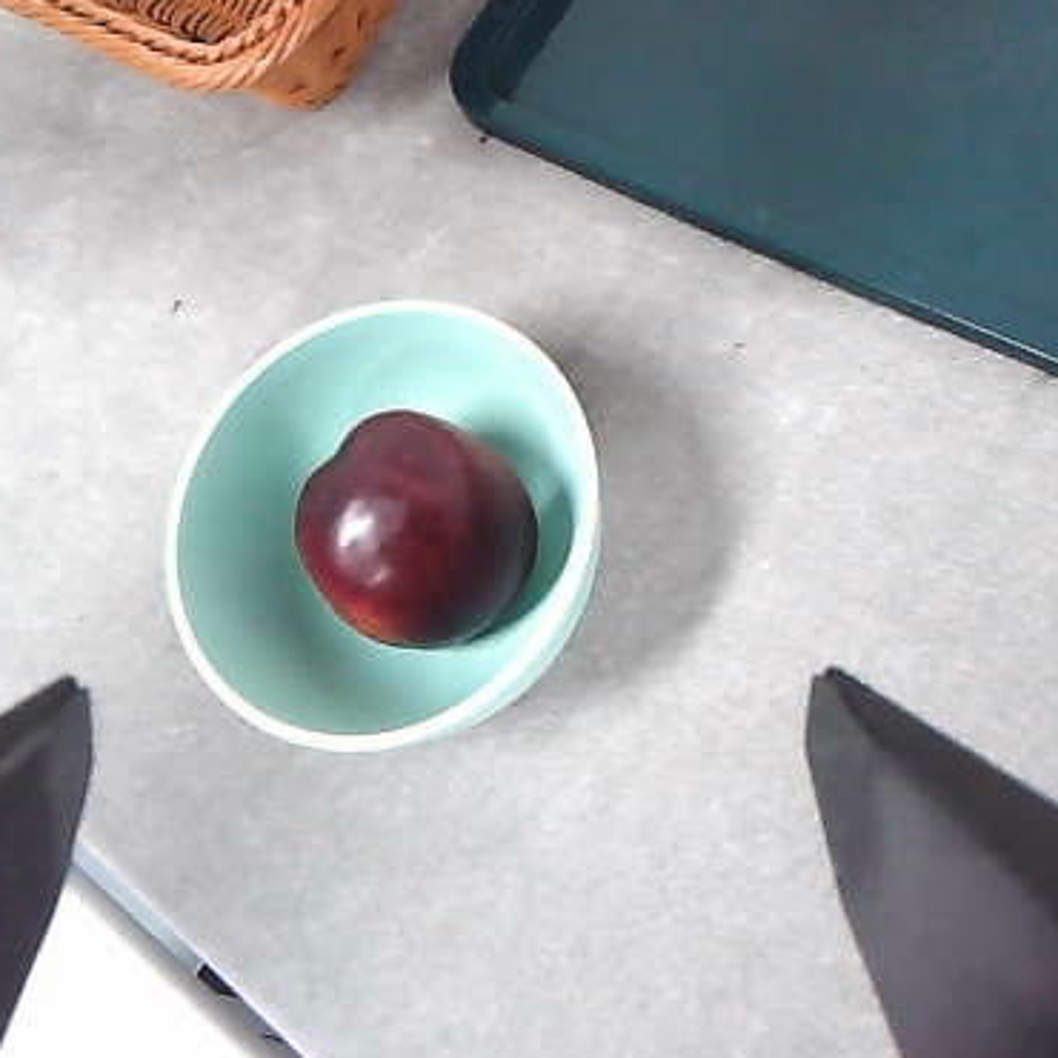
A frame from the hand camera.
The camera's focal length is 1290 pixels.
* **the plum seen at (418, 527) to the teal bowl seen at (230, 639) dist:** 64 mm
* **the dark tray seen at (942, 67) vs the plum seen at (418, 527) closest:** the plum
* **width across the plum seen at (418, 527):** 65 mm
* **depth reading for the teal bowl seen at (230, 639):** 343 mm
